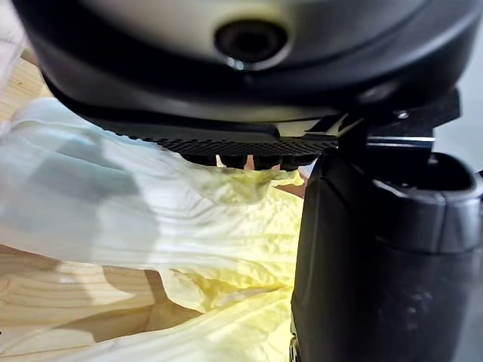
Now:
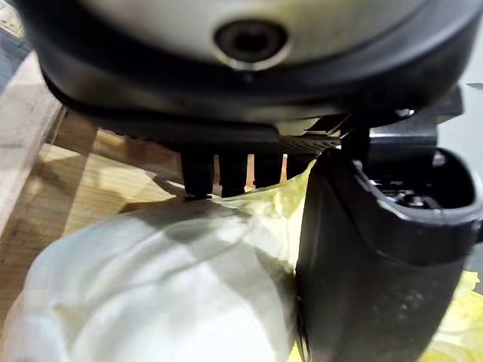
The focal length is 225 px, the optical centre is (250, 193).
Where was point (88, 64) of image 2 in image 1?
on the gripper
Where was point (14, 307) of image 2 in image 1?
out of view
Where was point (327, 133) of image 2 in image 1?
on the gripper
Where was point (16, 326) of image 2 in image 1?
out of view
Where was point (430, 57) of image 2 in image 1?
on the gripper
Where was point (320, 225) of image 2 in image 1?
on the gripper
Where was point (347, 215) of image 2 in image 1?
on the gripper
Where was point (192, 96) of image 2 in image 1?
on the gripper
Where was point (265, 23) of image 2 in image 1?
on the gripper
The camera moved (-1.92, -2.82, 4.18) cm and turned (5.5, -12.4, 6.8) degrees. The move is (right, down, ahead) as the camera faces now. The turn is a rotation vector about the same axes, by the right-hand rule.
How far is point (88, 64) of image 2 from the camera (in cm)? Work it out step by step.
In image 1: it moves with the camera, so can't triangulate
Depth ≈ 4.2 cm
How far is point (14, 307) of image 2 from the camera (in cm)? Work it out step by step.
In image 1: out of view, so can't triangulate
Depth ≈ 7.0 cm
